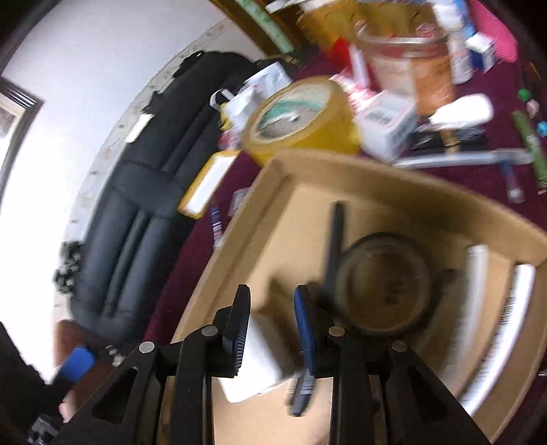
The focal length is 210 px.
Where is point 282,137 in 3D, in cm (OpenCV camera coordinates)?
(0.9, -7.3, 14.5)

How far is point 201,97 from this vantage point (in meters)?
0.877

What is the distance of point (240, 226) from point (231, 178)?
0.129 m

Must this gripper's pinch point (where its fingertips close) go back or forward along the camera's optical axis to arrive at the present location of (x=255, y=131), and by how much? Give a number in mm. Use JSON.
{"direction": "forward", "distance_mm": 50}

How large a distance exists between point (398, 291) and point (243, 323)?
3.17 inches

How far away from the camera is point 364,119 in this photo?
4.99 inches

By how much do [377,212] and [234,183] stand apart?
17.3 centimetres

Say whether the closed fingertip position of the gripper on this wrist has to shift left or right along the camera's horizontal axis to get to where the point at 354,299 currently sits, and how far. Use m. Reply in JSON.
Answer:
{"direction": "right", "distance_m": 0.045}

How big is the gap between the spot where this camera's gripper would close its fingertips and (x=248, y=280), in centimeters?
3.5

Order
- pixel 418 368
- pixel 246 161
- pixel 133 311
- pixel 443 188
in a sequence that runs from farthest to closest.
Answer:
pixel 133 311 → pixel 246 161 → pixel 443 188 → pixel 418 368

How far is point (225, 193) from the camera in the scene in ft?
0.816

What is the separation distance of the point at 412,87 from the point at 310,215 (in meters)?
0.139

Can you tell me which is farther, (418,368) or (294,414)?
(294,414)

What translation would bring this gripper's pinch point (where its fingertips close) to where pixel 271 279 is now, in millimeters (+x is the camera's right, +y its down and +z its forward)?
(0, -5, 19)

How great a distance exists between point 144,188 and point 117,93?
65.3 cm

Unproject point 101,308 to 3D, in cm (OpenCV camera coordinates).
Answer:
(-95.2, 41.0, 84.4)

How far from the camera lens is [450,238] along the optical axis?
0.289ft

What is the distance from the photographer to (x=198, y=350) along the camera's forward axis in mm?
65

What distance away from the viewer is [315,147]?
5.52 inches

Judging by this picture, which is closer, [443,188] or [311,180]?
[443,188]

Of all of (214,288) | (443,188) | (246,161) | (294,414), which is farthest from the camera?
(246,161)

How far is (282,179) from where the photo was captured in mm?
156

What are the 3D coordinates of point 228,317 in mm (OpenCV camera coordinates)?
(-19, 37, 89)

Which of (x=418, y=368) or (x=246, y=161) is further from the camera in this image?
(x=246, y=161)

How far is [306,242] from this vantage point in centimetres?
14.4

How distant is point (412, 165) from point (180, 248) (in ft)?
3.337

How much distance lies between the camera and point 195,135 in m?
0.902
